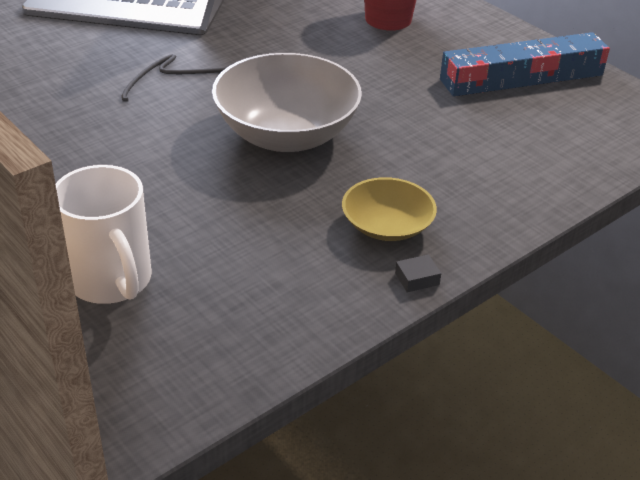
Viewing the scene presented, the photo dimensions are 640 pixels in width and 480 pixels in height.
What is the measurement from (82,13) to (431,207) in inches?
21.56

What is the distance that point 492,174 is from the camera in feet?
3.241

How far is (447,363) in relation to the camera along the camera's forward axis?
178.6 cm

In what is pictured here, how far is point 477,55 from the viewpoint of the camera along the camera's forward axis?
1098 mm

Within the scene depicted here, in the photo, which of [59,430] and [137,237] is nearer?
[59,430]

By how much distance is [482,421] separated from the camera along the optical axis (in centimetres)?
168.5

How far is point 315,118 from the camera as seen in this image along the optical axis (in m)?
1.047

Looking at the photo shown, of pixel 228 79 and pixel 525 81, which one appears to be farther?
pixel 525 81

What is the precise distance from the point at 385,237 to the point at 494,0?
34.78 inches

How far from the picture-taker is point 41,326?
1.750ft

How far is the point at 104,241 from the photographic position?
78.4 cm

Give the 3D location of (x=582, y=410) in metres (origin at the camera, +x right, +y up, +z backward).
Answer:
(0.461, -0.299, -1.711)

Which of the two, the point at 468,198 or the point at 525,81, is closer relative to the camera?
the point at 468,198

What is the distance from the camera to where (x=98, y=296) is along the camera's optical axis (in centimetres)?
82.2

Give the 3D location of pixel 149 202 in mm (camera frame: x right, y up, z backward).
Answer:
(-163, 36, -935)

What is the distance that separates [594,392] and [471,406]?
9.01 inches

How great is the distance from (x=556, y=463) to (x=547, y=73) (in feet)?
2.516
